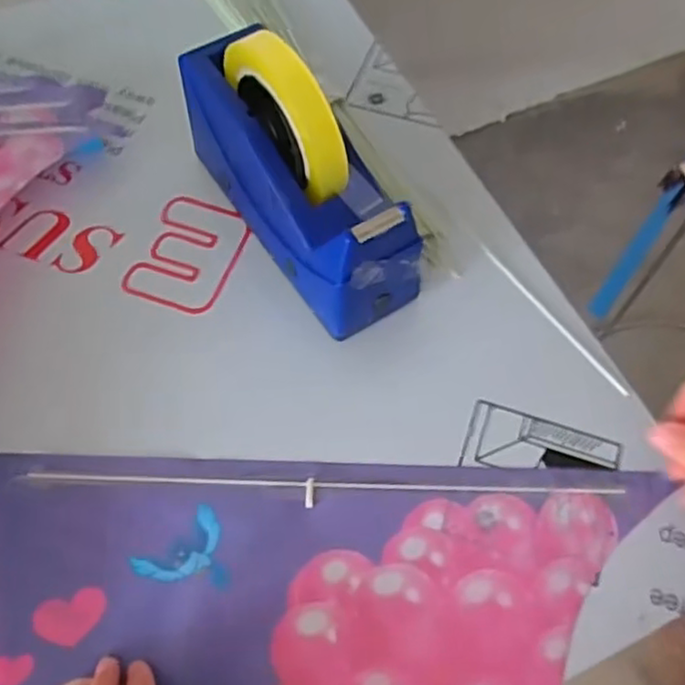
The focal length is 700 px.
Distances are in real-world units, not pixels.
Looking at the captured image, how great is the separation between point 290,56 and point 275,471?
24.4 centimetres

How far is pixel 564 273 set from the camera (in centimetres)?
111.2

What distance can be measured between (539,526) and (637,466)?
75 millimetres

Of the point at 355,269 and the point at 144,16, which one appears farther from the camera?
the point at 144,16

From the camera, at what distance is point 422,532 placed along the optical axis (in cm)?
41.2

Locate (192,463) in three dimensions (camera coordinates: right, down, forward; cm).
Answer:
(-9.2, 7.4, 42.9)

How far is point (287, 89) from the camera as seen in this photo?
1.334 feet

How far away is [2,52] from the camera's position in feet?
2.01

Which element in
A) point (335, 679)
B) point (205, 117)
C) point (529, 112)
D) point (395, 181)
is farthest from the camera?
point (529, 112)

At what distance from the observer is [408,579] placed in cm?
39.8

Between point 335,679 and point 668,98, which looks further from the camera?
point 668,98

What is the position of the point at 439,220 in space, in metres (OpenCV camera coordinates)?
(0.072, -0.091, 0.522)

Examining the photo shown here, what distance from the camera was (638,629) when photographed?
38.6cm

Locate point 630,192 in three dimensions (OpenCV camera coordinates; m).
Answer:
(0.491, -0.256, 1.196)

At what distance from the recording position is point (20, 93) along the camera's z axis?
542mm

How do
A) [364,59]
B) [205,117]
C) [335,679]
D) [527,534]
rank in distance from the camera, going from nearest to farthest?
[335,679], [527,534], [205,117], [364,59]

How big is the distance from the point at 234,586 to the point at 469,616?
0.432 feet

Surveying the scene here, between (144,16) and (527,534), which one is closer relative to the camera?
(527,534)

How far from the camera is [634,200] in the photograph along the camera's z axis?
3.894 feet

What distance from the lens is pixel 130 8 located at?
64.8 cm

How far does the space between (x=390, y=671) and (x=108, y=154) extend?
42.4 cm

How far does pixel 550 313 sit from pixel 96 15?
19.35 inches

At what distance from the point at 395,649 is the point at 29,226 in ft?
1.28
